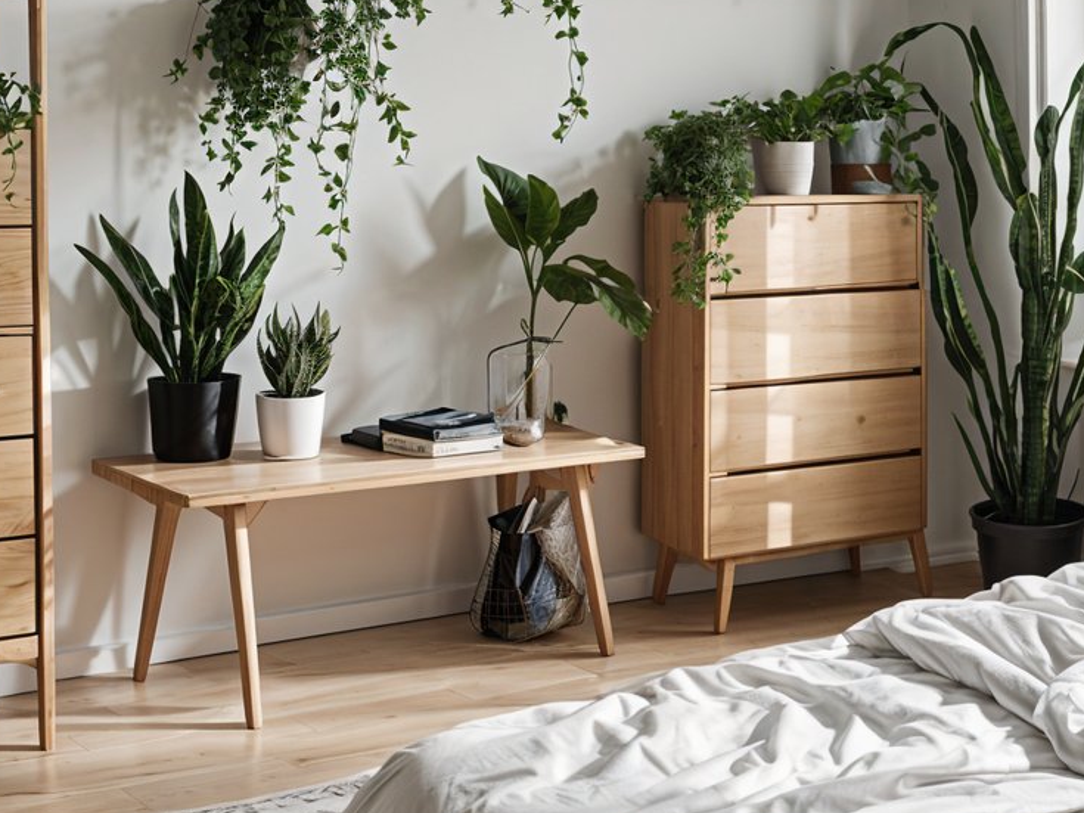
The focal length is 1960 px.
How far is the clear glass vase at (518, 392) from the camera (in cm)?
442.2
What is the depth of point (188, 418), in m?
4.023
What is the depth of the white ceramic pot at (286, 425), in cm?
410.9
